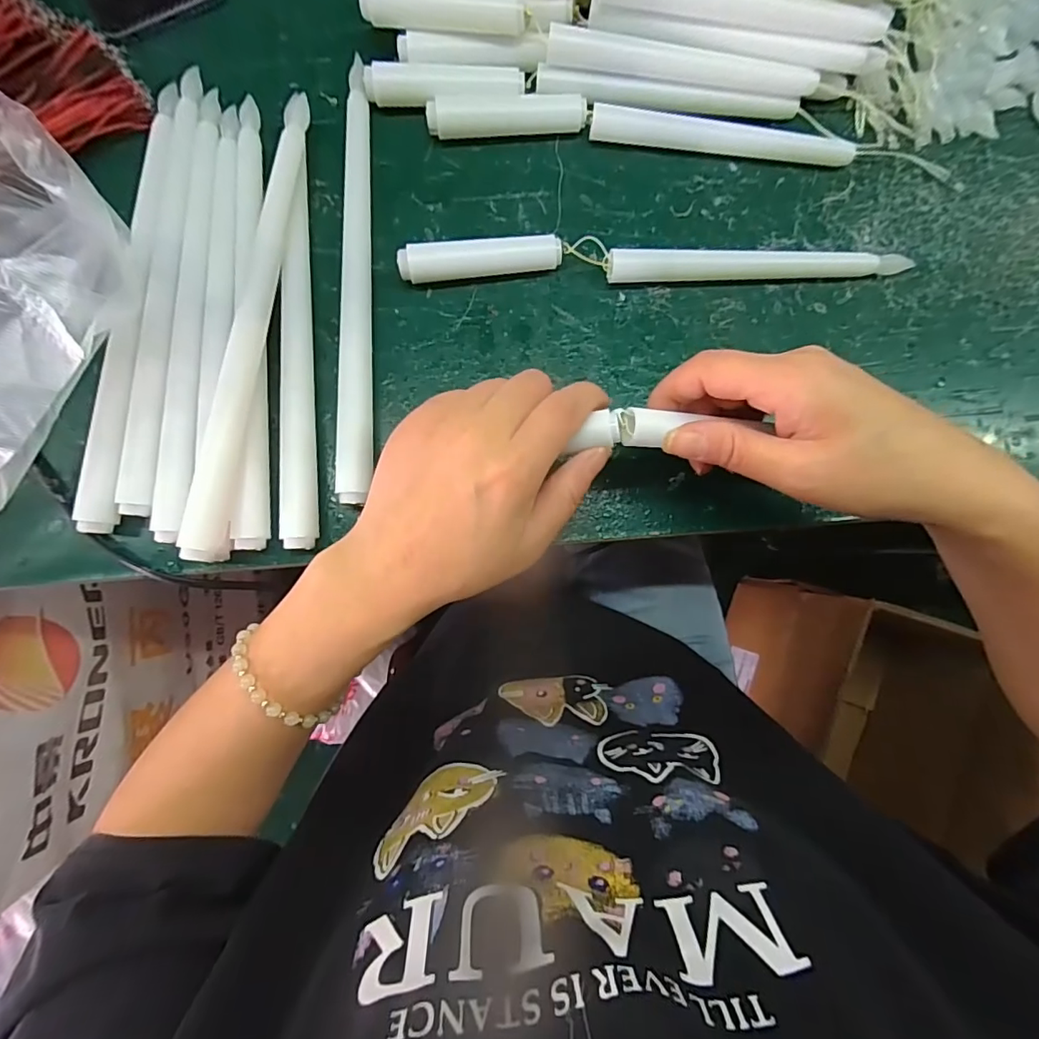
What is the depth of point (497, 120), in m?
0.277
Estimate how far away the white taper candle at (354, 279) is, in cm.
28.2
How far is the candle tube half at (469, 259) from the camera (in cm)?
28.2
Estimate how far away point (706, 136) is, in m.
0.282
